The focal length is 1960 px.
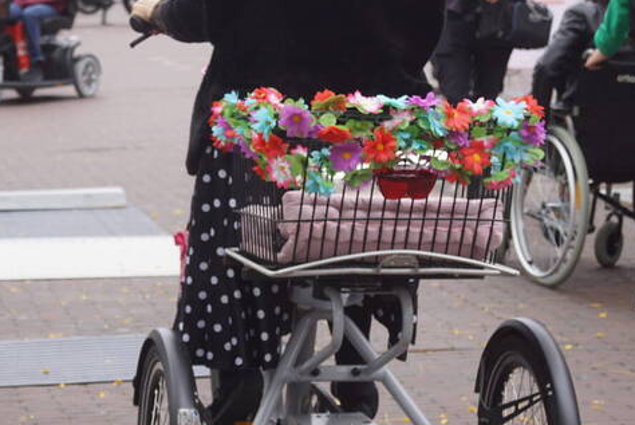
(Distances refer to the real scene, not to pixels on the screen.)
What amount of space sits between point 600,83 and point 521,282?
92cm

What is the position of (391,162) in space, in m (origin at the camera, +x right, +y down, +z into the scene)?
(0.15, -0.10, 3.92)

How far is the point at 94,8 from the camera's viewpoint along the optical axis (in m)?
34.5

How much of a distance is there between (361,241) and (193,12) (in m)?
0.73

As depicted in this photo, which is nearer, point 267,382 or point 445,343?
point 267,382

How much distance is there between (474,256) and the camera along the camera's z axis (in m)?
4.01

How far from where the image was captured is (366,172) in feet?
12.8

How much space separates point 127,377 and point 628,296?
2436mm

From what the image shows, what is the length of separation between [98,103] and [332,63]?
44.8 feet

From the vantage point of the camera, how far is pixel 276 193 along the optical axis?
396 cm

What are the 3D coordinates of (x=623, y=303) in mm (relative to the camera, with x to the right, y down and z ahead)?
(1207, 359, 7853)

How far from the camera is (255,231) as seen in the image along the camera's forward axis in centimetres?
407

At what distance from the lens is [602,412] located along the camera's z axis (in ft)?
19.7

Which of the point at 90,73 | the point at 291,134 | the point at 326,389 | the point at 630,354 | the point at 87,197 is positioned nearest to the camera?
the point at 291,134

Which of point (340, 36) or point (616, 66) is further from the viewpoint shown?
point (616, 66)

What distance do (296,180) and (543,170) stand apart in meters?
4.69

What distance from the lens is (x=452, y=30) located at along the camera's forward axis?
28.5 feet

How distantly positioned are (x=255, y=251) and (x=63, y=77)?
14438 millimetres

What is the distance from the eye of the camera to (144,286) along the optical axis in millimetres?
8321

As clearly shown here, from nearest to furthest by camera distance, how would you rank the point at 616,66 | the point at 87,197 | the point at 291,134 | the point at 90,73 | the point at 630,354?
the point at 291,134 → the point at 630,354 → the point at 616,66 → the point at 87,197 → the point at 90,73

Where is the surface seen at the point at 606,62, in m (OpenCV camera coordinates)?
(1.18, -0.61, 8.11)

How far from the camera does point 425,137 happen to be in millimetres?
3944
